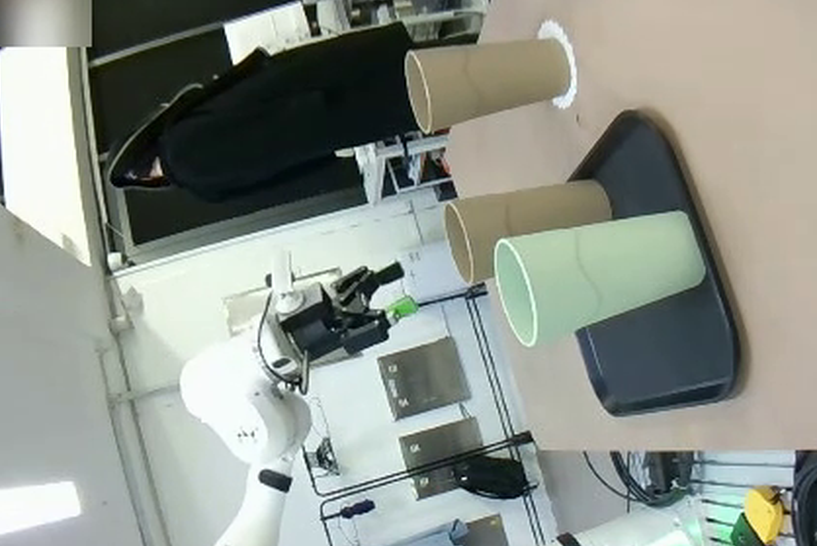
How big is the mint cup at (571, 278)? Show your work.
Real size: about 17.0 cm
Opposite edges: (500, 297), (699, 247)
Size in the image = sqrt((699 - 500)^2 + (297 - 247)^2) = 205 px
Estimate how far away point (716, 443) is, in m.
0.61
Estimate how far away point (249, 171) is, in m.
2.52
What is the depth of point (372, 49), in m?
2.41
